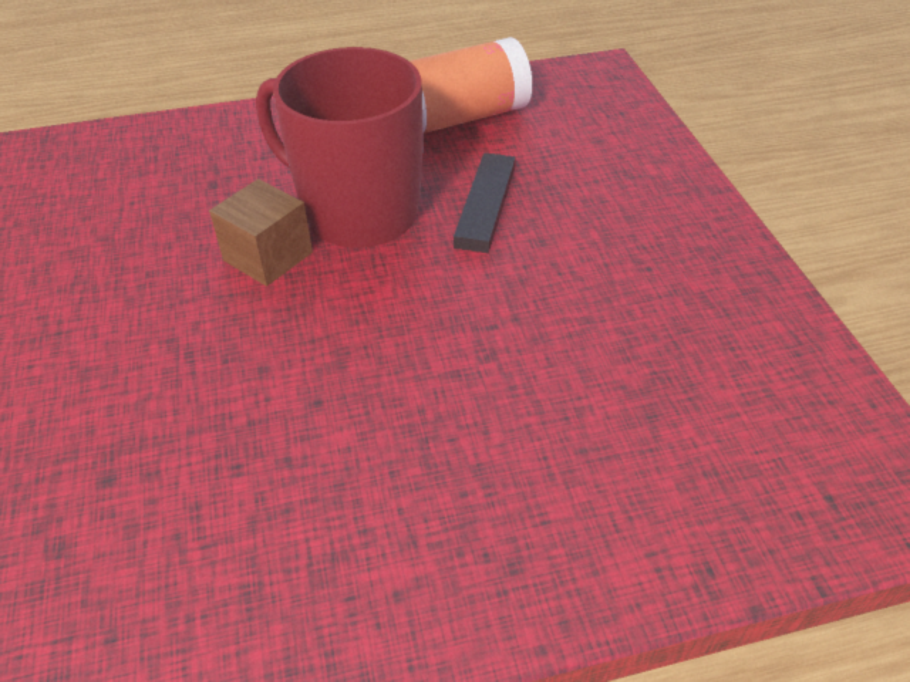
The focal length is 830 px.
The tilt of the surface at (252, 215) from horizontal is 0 degrees.
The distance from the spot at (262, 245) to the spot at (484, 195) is 16.1 centimeters.
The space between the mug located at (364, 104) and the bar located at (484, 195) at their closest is 3.1 centimeters.
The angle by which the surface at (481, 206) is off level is 0 degrees.
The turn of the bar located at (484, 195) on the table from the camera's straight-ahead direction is 14 degrees.
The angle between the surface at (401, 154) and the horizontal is 88 degrees.
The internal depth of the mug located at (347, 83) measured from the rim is 9.7 centimeters.
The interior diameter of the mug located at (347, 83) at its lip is 8.5 centimeters.
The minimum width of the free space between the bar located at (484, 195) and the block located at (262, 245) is 9.5 centimeters.
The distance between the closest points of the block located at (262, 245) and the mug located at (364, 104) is 0.9 centimeters.
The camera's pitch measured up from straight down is 43 degrees.
